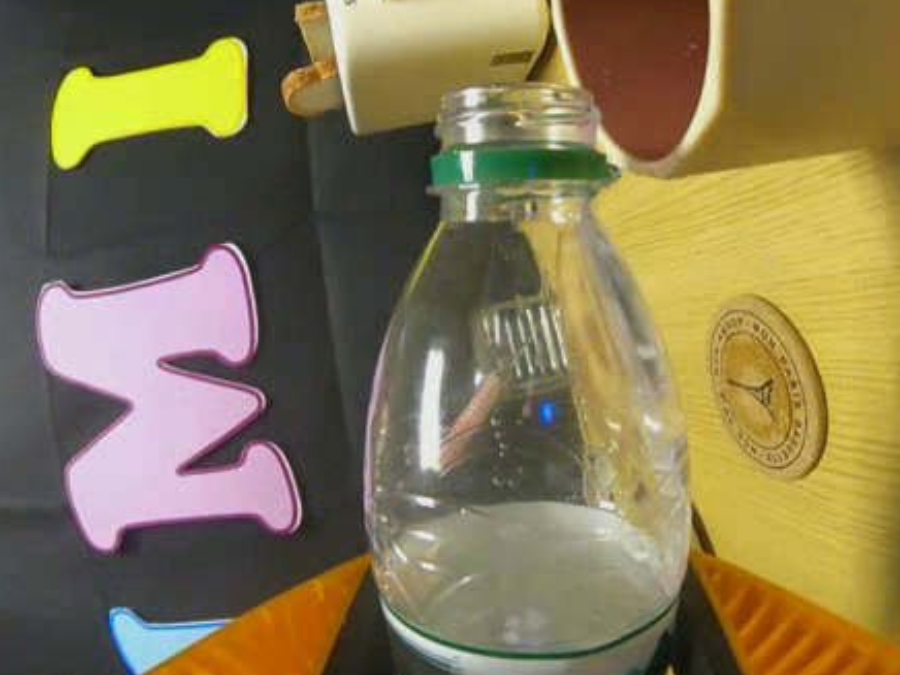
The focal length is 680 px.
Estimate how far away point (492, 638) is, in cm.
9.9
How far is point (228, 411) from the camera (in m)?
0.649
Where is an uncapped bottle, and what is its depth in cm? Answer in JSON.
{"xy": [527, 490], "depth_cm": 10.3}
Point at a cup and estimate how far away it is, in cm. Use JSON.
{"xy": [791, 3], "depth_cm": 11.0}
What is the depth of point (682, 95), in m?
0.169
